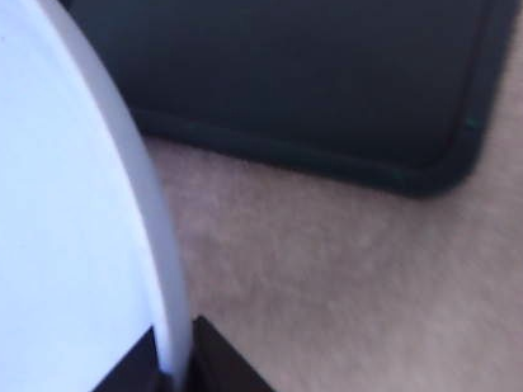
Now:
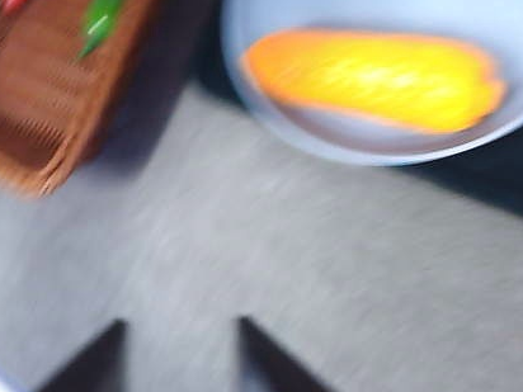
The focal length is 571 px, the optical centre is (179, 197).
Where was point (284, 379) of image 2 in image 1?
on the gripper
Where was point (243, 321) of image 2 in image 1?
on the gripper
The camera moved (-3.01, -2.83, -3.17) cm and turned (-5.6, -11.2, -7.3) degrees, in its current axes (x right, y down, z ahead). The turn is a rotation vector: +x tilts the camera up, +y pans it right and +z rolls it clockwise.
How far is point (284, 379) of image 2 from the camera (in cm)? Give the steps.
Match in image 1: it moves with the camera, so can't triangulate
Estimated depth ≈ 9.1 cm
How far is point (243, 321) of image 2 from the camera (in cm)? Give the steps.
Match in image 1: it moves with the camera, so can't triangulate
Estimated depth ≈ 12.5 cm
